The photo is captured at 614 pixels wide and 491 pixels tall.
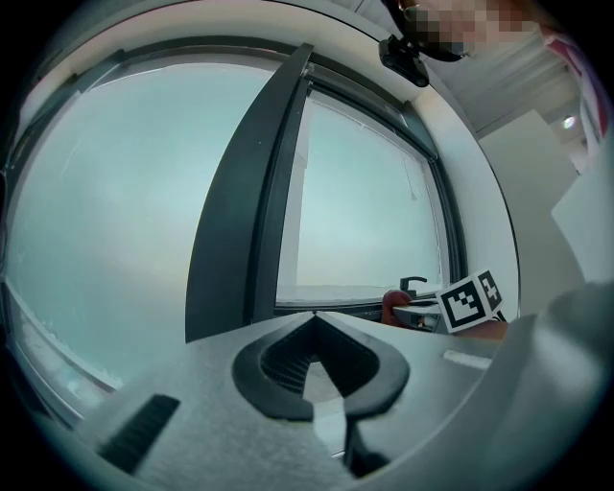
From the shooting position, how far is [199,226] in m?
0.164

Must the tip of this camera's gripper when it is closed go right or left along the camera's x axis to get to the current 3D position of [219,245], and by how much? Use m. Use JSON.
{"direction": "left", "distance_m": 0.125}

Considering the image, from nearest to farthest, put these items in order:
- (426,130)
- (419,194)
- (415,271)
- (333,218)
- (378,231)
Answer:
1. (333,218)
2. (378,231)
3. (415,271)
4. (419,194)
5. (426,130)

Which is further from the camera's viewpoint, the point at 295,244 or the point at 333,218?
the point at 333,218

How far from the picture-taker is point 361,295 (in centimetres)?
36.2

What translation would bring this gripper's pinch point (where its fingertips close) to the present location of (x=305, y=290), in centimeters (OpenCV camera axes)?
(-1.7, 4.8, 20.5)

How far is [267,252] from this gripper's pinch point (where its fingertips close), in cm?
13.7

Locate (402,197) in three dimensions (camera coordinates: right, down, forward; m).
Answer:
(0.381, -0.197, 0.523)

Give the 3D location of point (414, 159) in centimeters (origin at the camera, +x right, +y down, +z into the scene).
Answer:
(61.7, -50.1, 67.0)

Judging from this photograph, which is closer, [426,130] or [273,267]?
[273,267]

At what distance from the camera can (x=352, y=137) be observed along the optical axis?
0.485 meters

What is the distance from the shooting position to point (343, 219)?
38.8cm

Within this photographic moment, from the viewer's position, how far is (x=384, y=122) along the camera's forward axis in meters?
0.480

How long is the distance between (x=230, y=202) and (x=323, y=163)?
32.5 cm

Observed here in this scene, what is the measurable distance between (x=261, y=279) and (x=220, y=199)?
0.425ft

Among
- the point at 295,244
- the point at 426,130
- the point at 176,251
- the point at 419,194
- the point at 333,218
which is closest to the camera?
the point at 176,251

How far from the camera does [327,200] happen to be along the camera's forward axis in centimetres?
38.0

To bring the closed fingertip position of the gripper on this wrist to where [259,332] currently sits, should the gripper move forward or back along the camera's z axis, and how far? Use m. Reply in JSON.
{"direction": "back", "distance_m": 0.033}

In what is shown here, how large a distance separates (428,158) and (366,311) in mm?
891

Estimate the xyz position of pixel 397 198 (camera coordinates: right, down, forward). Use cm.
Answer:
(34.5, -18.0, 50.6)

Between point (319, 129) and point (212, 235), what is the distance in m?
0.497

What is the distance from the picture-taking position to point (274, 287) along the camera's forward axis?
213 millimetres

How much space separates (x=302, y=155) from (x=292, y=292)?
369 millimetres

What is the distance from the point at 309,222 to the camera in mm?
350

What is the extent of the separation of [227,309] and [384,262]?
1.374 ft

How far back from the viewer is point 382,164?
1.694ft

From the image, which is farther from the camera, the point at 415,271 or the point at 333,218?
the point at 415,271
